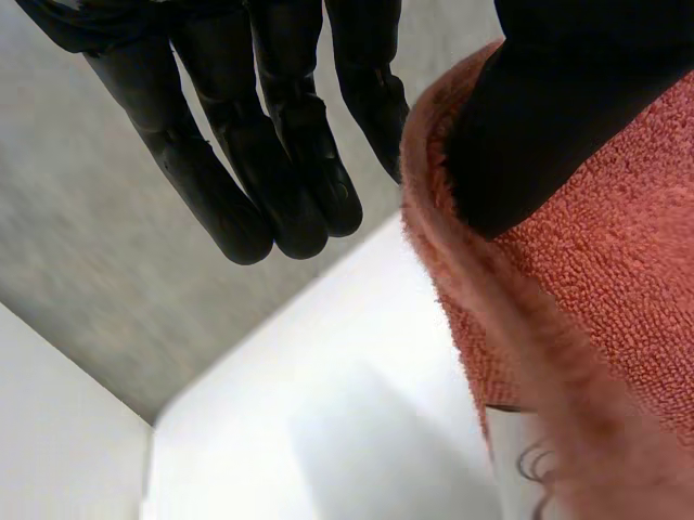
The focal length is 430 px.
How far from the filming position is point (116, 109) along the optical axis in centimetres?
52.1

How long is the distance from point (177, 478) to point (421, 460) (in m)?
0.30

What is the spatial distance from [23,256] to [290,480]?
1.440ft

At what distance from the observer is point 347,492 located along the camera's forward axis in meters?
0.30

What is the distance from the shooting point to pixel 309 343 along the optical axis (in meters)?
0.51

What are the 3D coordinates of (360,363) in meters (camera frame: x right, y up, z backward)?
(0.012, -0.098, -0.417)

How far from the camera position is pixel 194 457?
465mm

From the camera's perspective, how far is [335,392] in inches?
15.85

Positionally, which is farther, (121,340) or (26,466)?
(121,340)

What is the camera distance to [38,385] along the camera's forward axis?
47.2cm

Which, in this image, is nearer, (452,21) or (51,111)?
(51,111)

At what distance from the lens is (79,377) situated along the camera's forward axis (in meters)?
0.55

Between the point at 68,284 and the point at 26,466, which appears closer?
the point at 26,466

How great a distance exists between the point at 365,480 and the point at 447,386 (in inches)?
3.57

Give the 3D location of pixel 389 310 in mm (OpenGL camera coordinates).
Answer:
(45, -50, -459)

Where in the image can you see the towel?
[619,282]

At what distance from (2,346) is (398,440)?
453 mm

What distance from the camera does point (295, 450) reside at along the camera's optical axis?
37.4 centimetres
